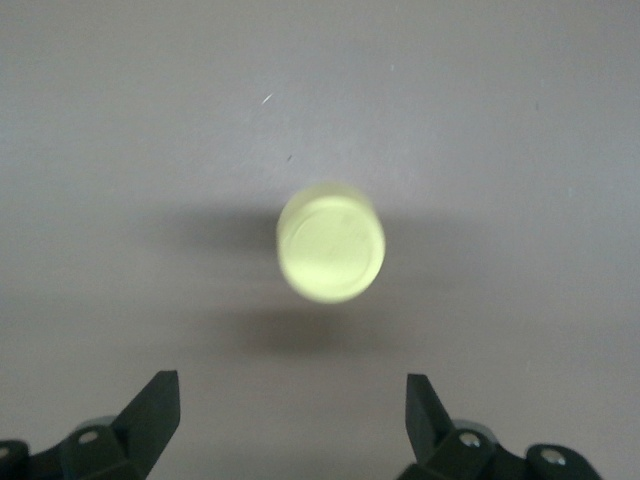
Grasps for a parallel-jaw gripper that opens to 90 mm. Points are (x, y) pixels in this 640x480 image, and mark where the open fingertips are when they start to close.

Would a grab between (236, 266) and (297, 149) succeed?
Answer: No

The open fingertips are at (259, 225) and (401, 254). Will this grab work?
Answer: Yes

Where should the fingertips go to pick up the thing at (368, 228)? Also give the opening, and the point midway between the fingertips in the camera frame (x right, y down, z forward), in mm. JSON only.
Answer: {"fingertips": [[266, 256], [392, 225]], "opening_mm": 78, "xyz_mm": [4, 0, 232]}

